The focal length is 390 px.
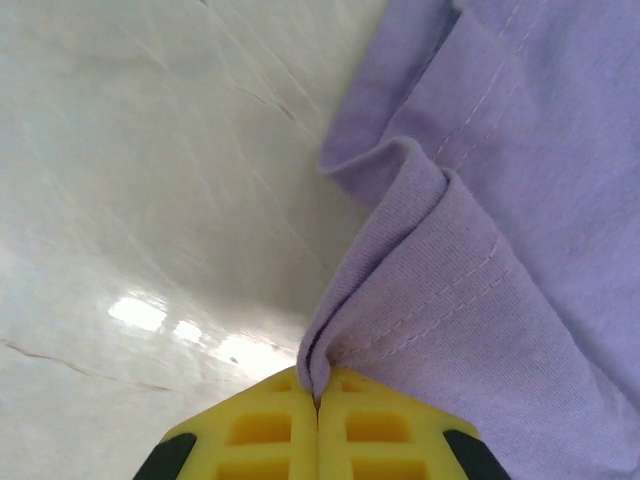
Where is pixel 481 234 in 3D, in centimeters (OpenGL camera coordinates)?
(4.0, 0.2, -9.3)

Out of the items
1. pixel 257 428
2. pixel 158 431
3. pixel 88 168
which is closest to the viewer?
pixel 257 428

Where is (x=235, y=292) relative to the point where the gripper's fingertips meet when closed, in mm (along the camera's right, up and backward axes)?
(-23, 21, -18)

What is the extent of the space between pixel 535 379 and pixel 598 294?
4.1cm

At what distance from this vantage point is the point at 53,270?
10.6 centimetres

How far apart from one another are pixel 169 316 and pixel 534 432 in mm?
117

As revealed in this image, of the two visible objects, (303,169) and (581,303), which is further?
(581,303)

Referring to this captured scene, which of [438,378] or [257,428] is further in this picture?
[438,378]

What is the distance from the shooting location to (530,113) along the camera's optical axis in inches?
4.20

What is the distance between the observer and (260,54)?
9.6 cm

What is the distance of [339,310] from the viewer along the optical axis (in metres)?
0.09

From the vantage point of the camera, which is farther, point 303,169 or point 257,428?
point 303,169

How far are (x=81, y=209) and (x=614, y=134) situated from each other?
0.487 ft

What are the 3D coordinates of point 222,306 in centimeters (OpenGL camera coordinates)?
(-2.6, -1.9, -11.2)

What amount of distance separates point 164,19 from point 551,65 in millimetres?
100

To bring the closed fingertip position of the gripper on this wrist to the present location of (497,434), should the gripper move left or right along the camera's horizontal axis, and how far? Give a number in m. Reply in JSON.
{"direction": "right", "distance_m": 0.056}

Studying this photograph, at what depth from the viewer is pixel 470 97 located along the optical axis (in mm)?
104

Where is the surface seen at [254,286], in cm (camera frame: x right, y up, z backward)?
(-1.7, -1.3, -11.1)

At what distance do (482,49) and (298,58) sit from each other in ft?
0.16

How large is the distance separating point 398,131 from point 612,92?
0.200 ft

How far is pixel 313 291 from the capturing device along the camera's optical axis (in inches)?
4.41

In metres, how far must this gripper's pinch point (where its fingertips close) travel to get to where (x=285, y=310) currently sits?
0.03

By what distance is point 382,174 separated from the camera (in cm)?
10.2

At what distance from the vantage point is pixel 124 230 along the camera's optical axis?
0.10m

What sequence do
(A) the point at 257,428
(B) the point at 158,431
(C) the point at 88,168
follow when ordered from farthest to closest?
1. (B) the point at 158,431
2. (C) the point at 88,168
3. (A) the point at 257,428

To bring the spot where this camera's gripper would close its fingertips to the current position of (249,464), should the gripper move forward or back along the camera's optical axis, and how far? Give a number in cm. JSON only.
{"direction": "back", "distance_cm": 3.4}

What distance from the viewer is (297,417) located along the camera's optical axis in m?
0.07
